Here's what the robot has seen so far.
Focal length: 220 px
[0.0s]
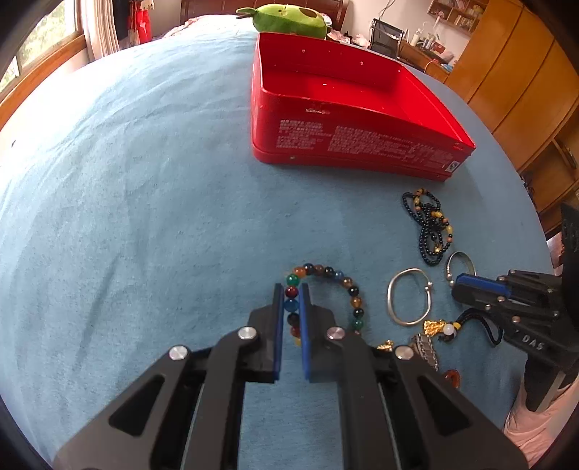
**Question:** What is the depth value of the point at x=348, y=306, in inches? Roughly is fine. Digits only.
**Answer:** 6

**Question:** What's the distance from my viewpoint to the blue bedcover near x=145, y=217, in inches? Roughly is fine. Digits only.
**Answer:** 6

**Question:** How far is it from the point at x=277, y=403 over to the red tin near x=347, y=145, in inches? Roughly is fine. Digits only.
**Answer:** 8

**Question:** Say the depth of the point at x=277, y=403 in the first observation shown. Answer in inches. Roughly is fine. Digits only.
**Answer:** 4

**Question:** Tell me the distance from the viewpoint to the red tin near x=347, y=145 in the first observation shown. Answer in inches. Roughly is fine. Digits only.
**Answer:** 7

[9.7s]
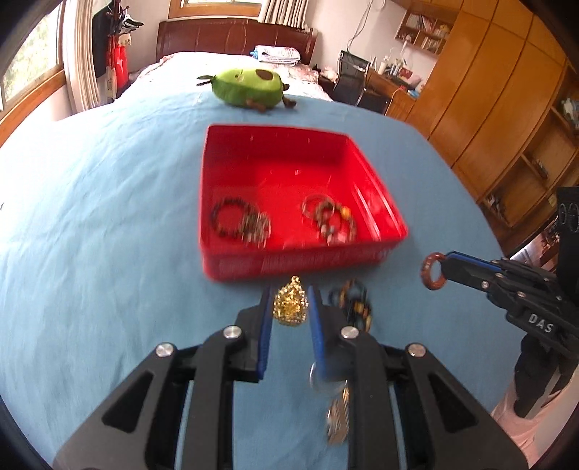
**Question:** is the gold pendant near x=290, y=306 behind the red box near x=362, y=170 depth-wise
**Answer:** No.

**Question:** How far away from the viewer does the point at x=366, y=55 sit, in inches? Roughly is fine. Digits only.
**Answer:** 82

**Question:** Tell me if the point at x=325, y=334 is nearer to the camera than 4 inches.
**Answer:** Yes.

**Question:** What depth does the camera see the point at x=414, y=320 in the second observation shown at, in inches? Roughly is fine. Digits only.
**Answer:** 11

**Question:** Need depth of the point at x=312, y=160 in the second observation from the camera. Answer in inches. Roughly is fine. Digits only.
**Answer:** 16

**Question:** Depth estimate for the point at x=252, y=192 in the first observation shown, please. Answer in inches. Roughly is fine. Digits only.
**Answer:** 7

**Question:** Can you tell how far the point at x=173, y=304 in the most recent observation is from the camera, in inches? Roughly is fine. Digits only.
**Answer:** 8

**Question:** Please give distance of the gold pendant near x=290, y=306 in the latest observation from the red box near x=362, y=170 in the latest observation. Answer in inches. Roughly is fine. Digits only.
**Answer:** 12

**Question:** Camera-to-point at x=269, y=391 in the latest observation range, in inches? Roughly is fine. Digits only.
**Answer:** 7

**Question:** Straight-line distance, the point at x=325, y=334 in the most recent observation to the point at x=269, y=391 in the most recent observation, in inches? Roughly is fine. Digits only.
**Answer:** 7

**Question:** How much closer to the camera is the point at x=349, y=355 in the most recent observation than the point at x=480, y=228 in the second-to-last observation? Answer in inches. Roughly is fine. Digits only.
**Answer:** 6

